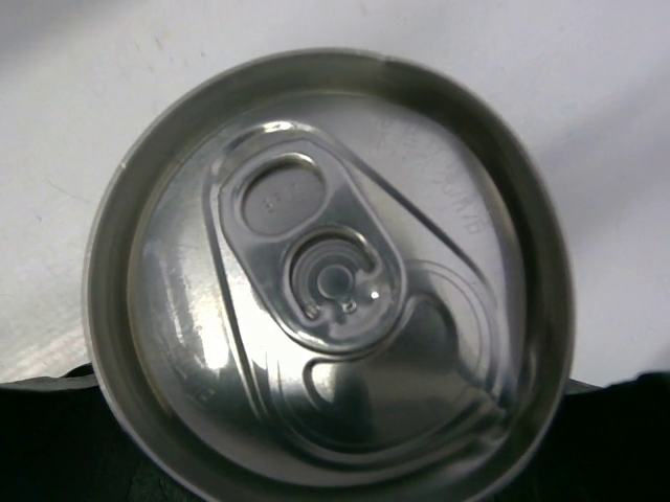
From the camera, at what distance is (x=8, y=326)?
0.201 metres

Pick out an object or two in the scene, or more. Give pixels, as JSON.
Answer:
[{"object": "can", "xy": [325, 282]}]

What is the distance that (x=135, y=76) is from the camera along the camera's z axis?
0.213 meters

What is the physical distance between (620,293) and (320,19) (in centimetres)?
23.4

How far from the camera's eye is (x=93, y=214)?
0.681 ft

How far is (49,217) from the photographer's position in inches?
8.07

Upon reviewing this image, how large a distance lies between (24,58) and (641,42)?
1.145ft

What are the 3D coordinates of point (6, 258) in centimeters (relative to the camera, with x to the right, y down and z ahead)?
(-16.7, 0.5, 20.2)

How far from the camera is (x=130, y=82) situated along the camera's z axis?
212mm

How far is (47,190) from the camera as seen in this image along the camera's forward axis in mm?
205

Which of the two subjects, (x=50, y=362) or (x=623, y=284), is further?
(x=623, y=284)

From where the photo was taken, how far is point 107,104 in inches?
8.28

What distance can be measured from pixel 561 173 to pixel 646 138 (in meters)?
0.062

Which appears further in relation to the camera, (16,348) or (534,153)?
(534,153)

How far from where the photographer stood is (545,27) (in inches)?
9.51

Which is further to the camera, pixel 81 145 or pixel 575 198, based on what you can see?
pixel 575 198

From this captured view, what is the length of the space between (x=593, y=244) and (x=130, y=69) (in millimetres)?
275

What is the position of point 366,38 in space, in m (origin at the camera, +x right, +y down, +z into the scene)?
(0.013, -0.118, 0.228)
